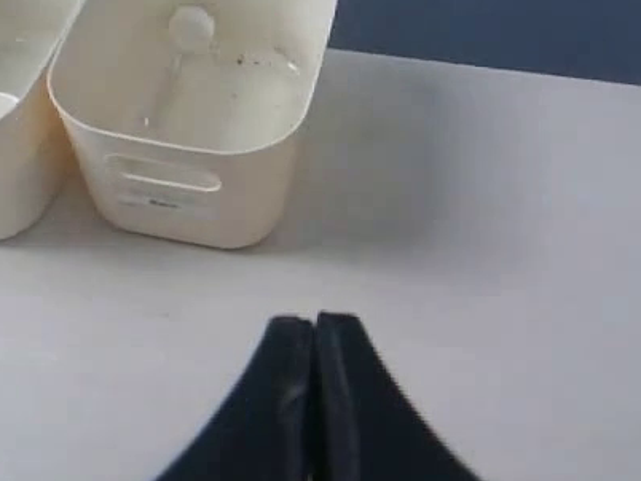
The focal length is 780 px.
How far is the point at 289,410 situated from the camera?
90 mm

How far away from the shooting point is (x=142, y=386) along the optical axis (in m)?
0.56

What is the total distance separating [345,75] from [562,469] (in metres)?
0.38

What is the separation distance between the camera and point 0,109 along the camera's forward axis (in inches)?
22.40

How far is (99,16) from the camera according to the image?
0.58 m

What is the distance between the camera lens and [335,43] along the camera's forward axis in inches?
43.77

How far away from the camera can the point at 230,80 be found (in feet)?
2.33

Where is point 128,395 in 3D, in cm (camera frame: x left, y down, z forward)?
(13.1, 10.5, 55.3)

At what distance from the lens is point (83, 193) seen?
0.64 meters

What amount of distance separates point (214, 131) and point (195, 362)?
0.693 ft

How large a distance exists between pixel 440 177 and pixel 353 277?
5.06 inches

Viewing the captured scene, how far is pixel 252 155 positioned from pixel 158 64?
247 mm

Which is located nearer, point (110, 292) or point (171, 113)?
point (110, 292)

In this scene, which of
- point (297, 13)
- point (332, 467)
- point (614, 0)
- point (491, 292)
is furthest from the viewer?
point (614, 0)

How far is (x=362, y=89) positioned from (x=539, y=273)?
9.17 inches

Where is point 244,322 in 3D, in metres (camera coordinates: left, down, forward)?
(0.056, 0.060, 0.589)

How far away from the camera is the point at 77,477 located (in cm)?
52.3

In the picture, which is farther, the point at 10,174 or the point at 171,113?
the point at 171,113

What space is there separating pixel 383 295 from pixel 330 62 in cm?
25.1

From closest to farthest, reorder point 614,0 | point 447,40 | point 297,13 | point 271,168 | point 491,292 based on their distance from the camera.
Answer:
point 271,168
point 491,292
point 297,13
point 614,0
point 447,40

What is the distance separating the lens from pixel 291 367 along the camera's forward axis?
0.10 m

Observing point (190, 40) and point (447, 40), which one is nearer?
point (190, 40)

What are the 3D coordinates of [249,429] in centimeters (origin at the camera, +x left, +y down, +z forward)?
(0.8, 2.0, 8.6)
